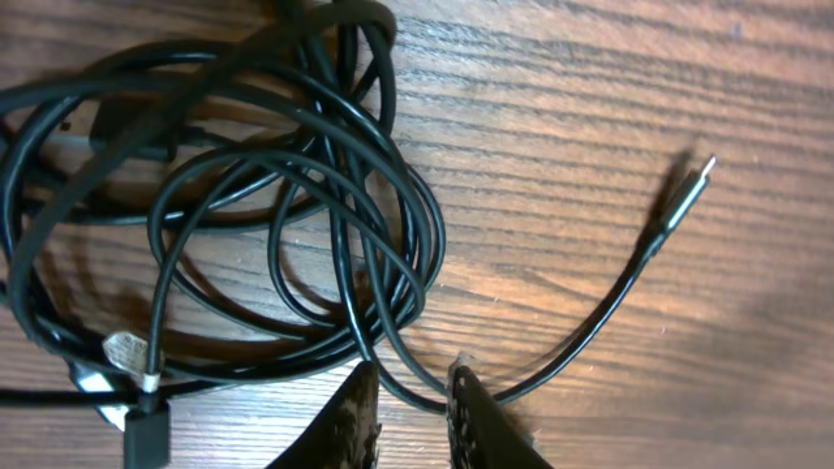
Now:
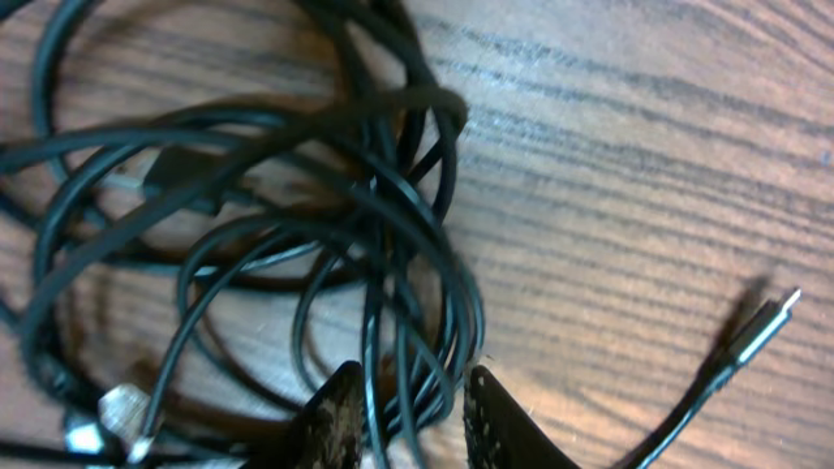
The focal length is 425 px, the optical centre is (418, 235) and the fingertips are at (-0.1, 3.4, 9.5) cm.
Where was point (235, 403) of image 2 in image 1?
[228, 332]
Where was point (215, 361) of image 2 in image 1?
[201, 298]
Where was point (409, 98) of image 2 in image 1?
[339, 16]
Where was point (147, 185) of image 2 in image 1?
[93, 138]
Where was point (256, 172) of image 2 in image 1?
[202, 110]
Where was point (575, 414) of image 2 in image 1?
[535, 296]
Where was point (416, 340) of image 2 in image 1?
[383, 250]
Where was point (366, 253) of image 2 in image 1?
[324, 176]
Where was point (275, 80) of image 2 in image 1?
[201, 12]
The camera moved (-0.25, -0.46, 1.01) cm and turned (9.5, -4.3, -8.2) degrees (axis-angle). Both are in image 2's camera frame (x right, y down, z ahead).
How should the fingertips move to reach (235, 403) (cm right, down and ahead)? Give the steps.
Same point in image 1: (228, 332)
Lens distortion: small
With the camera's turn undone = (228, 332) rotated by (-9.5, 4.3, 8.2) degrees = (240, 378)
Disparity in y = 378 - 403 = -25 px
Pixels from centre = 378 - 235 = 143 px
Depth = (focal length * move down - pixels from centre * move ahead) / disparity = (425 * (-0.46) - 143 * 1.01) / (-25) = (-195.5 - 144.43) / (-25) = -339.93 / (-25) = 13.6 cm
Right of the camera = (x - centre x) * depth / focal length = (235 - 418) * 13.6 / 425 = -5.9 cm
Down from the camera = (y - centre y) * depth / focal length = (403 - 235) * 13.6 / 425 = 5.4 cm
From the fingertips = (right, down, depth) - fingertips = (-5.9, 5.4, 13.6) - (-0.1, 3.4, 9.5) = (-5.8, 2.0, 4.1) cm
Is that point where the fingertips would close? no
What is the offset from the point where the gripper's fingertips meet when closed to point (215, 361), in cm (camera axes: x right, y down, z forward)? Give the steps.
Same point in image 1: (201, 298)
Lens distortion: small
With the camera's turn undone = (201, 298) rotated by (-9.5, 4.3, 8.2) degrees = (222, 339)
Disparity in y = 339 - 361 = -22 px
Pixels from centre = 339 - 235 = 104 px
Depth = (focal length * move down - pixels from centre * move ahead) / disparity = (425 * (-0.46) - 104 * 1.01) / (-22) = (-195.5 - 105.04) / (-22) = -300.54 / (-22) = 13.7 cm
Right of the camera = (x - centre x) * depth / focal length = (215 - 418) * 13.7 / 425 = -6.5 cm
Down from the camera = (y - centre y) * depth / focal length = (361 - 235) * 13.7 / 425 = 4.1 cm
From the fingertips = (right, down, depth) - fingertips = (-6.5, 4.1, 13.7) - (-0.1, 3.4, 9.5) = (-6.4, 0.7, 4.2) cm
Is that point where the fingertips would close? no
